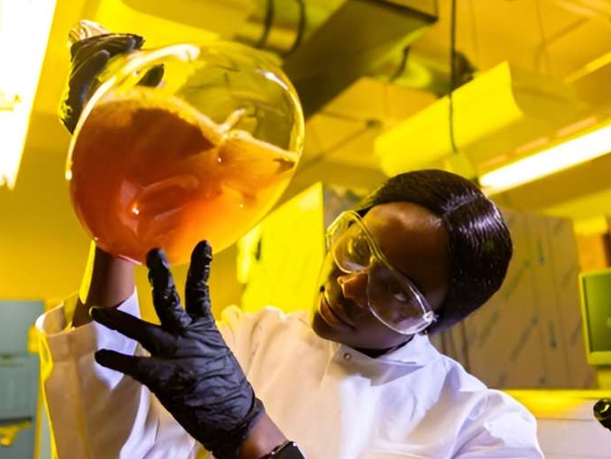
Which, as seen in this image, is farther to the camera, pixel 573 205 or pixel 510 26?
pixel 573 205

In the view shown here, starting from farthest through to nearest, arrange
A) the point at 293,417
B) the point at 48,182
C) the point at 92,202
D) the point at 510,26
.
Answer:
1. the point at 48,182
2. the point at 510,26
3. the point at 293,417
4. the point at 92,202

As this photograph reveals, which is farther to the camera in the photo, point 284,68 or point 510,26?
point 510,26

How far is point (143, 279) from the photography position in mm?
3198

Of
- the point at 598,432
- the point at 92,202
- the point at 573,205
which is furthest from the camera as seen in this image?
the point at 573,205

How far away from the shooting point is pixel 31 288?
3.76m

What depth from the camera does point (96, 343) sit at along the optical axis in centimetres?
81

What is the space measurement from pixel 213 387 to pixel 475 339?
61.2 inches

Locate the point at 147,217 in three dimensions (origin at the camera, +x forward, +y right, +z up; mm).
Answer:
(676, -179, 13)

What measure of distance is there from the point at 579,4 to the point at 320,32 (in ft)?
3.51

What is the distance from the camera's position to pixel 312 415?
1.09 metres

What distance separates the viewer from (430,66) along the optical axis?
9.28 feet

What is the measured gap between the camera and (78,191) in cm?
68

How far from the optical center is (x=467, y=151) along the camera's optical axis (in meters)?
2.24

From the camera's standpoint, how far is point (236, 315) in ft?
3.92

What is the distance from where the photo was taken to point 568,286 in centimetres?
246

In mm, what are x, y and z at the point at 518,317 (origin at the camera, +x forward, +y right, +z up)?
(2201, 801, -329)

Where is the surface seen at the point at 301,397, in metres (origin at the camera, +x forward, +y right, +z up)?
(1.11, -0.01, -0.32)

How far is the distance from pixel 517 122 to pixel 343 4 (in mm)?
750

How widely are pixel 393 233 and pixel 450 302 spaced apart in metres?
0.18

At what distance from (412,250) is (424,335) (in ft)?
0.90

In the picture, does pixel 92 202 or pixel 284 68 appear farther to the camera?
pixel 284 68

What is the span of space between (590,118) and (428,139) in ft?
2.06
